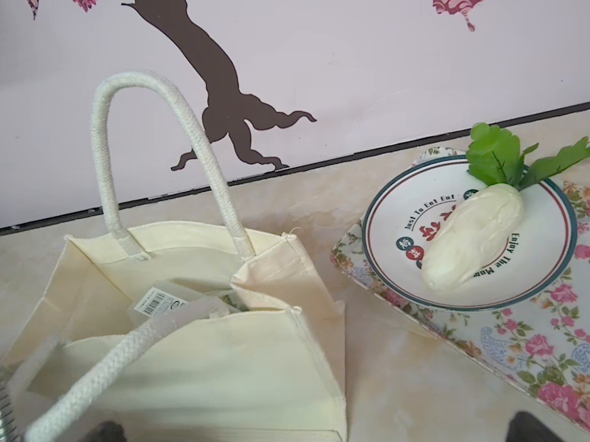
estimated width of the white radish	5.4cm
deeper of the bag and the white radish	the white radish
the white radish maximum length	12.5cm
